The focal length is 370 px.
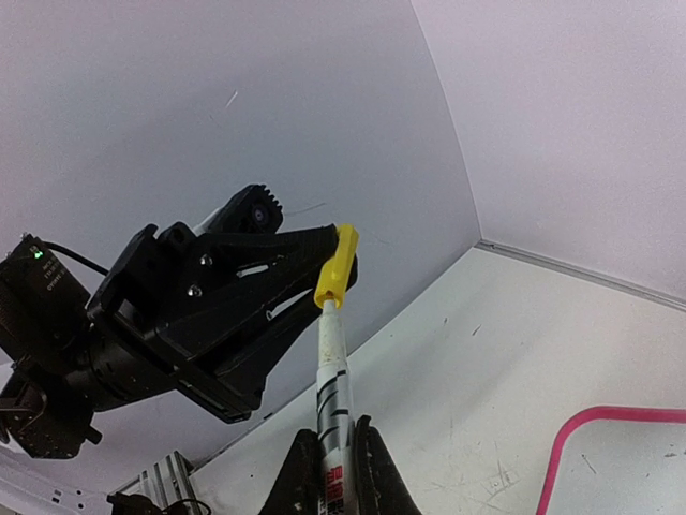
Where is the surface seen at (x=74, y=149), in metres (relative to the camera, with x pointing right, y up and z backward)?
(-0.328, 0.139, -0.372)

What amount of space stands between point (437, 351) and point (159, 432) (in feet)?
1.569

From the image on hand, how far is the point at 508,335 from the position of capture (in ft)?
1.719

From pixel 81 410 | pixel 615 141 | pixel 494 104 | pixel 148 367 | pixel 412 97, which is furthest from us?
pixel 412 97

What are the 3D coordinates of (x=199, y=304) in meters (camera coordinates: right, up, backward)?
(-0.052, -0.017, -0.137)

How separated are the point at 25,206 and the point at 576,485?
738 millimetres

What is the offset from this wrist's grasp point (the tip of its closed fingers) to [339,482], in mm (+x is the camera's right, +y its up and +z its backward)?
(-1, 3, 23)

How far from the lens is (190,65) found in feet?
1.381

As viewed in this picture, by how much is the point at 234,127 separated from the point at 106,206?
20.3cm

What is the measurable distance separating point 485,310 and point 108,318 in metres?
0.580

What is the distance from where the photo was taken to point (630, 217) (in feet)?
1.473

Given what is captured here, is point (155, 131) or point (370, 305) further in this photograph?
point (370, 305)

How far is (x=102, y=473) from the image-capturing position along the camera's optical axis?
477 millimetres

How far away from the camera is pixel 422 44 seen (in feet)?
1.968

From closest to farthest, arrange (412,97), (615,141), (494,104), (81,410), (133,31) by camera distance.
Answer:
1. (81,410)
2. (133,31)
3. (615,141)
4. (494,104)
5. (412,97)

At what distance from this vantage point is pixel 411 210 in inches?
26.37

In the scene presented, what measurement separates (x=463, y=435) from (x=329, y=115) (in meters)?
0.497

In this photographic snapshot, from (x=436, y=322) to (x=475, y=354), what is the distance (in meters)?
0.108

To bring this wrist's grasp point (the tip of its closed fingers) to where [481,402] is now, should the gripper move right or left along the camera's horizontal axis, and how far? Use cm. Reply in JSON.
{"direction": "right", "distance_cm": 19.7}

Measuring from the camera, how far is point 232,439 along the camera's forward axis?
1.940 ft

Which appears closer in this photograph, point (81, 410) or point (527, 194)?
point (81, 410)

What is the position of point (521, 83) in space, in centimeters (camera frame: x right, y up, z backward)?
(29.8, 28.3, -49.3)

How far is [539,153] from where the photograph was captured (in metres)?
0.545

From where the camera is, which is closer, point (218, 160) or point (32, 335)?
point (32, 335)

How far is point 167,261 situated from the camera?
6.53 inches

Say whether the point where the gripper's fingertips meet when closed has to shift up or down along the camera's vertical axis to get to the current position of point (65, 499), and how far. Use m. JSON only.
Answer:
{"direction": "down", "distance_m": 0.210}

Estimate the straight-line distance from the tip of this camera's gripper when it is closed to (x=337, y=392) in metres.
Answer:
0.016
